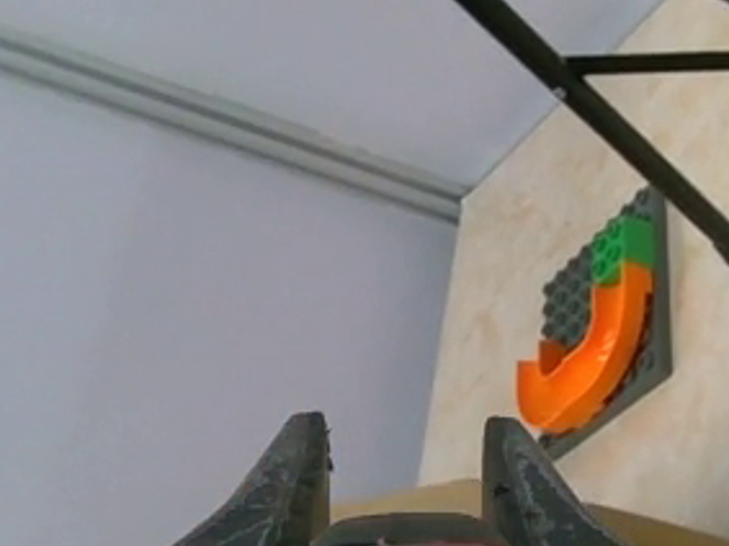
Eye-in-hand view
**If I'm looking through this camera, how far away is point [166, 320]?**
36.8in.

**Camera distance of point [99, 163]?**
38.0in.

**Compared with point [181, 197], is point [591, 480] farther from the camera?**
Nope.

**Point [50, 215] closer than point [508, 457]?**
Nope.

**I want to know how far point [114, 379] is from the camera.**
35.6in.

